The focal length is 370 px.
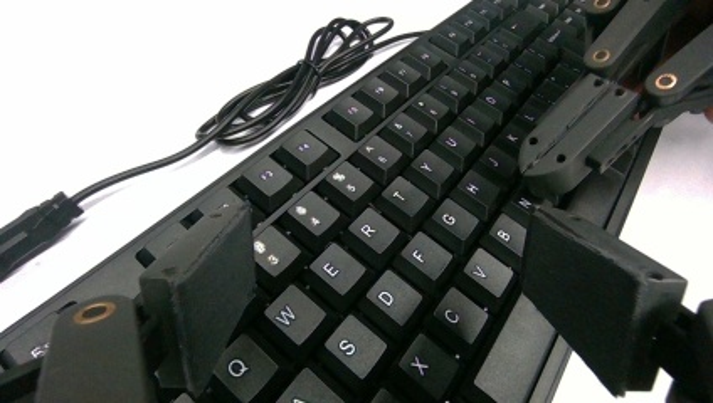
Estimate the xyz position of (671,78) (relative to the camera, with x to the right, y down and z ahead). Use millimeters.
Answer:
(98, -39, 113)

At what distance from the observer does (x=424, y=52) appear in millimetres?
184

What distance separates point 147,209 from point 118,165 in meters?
0.027

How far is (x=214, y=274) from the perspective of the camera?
7.1cm

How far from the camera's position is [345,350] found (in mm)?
102

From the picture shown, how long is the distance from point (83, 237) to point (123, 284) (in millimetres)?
41

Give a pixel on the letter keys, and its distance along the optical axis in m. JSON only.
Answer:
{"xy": [370, 252], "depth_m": 0.121}

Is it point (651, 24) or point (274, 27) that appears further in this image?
point (274, 27)

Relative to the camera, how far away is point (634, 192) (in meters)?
0.158

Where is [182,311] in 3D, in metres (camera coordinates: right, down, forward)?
(-0.029, 0.018, 0.061)

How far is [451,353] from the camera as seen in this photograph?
0.357 feet

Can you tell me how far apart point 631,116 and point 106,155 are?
200 mm

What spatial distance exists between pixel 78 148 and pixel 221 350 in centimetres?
13.0

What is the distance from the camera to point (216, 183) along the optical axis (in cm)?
13.0

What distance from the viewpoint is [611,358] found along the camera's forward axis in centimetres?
6.4

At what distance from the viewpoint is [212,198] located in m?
0.120

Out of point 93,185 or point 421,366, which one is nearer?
point 421,366

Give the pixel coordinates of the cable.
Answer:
(278, 93)
